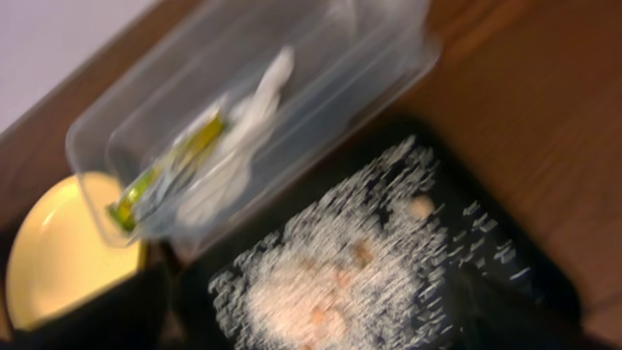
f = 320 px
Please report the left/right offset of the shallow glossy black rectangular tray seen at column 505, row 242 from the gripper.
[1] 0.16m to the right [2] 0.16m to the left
1
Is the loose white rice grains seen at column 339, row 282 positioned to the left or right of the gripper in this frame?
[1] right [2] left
1
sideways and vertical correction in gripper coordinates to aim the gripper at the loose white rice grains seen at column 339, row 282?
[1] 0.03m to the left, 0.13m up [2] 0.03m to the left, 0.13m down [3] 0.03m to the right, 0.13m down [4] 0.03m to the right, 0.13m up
3
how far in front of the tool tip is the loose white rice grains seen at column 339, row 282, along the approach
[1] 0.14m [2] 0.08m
1
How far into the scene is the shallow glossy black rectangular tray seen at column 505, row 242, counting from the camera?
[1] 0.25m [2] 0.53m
1
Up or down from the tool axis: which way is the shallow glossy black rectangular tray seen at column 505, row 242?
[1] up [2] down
2
